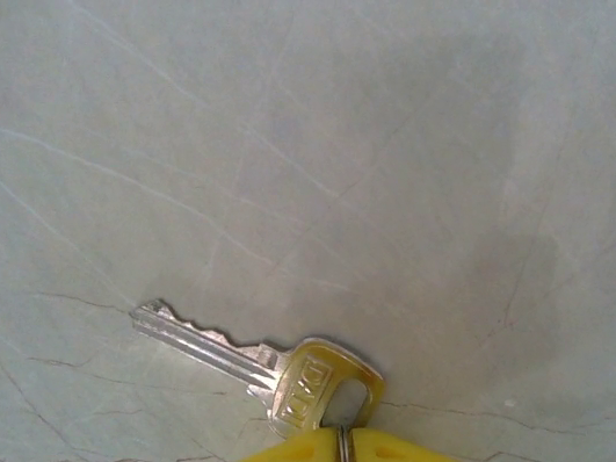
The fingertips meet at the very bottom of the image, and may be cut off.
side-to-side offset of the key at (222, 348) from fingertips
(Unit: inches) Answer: Looks like 1 in left.
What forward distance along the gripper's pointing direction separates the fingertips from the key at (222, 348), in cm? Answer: Approx. 1 cm.
